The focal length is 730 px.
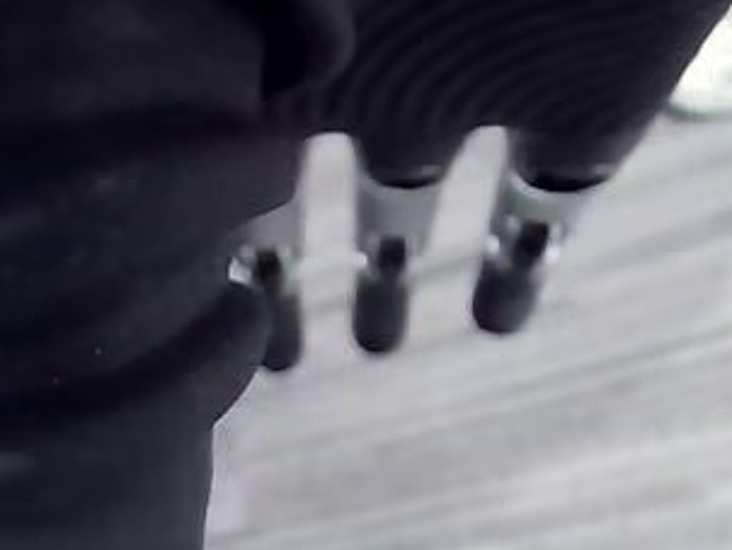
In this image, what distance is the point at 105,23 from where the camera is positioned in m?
0.05

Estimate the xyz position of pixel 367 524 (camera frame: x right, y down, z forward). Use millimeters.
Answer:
(2, 206, 583)

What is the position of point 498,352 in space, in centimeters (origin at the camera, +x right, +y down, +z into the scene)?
(11.0, 6.5, 61.2)

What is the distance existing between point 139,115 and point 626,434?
1.844ft

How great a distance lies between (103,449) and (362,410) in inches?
22.58

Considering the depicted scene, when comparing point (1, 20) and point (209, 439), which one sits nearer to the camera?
point (1, 20)

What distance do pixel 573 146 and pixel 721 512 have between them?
19.66 inches

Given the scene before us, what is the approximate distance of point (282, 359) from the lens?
6.57 inches

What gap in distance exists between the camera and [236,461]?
2.106 feet

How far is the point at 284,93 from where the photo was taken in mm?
70

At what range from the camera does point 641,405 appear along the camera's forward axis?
22.15 inches

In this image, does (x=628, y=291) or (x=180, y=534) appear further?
(x=628, y=291)

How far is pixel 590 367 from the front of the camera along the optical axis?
0.59m

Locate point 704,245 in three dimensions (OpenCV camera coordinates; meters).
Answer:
(0.264, -0.020, 0.601)

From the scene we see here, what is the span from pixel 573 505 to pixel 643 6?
1.707 feet

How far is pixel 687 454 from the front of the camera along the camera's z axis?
21.19 inches

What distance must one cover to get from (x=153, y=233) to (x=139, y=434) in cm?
1.9

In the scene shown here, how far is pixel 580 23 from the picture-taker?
85mm

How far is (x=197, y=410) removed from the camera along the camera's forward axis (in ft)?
0.23

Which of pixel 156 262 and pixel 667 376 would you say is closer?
pixel 156 262

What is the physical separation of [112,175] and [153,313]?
0.044 ft

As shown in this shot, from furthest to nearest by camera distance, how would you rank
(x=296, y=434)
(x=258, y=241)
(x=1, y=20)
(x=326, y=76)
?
(x=296, y=434) > (x=258, y=241) > (x=326, y=76) > (x=1, y=20)

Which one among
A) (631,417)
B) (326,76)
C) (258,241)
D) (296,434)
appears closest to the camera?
(326,76)
